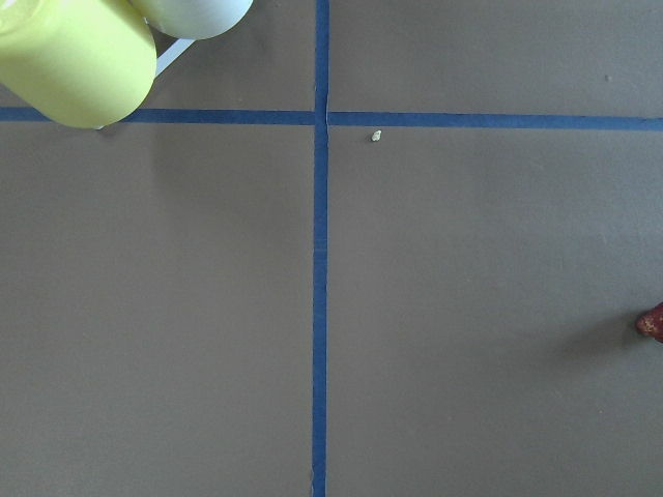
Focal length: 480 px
the spot at pixel 588,346 camera depth ... 34.7 cm
Distance (the spot at pixel 368,22, the spot at pixel 405,127) ... 7.9 cm
the spot at pixel 328,391 depth from viewpoint ... 34.2 cm
the spot at pixel 438,28 observed depth ... 34.1 cm
distance from camera to the spot at pixel 461,106 ... 34.2 cm
camera-to-spot at pixel 387,390 distance ... 34.3 cm
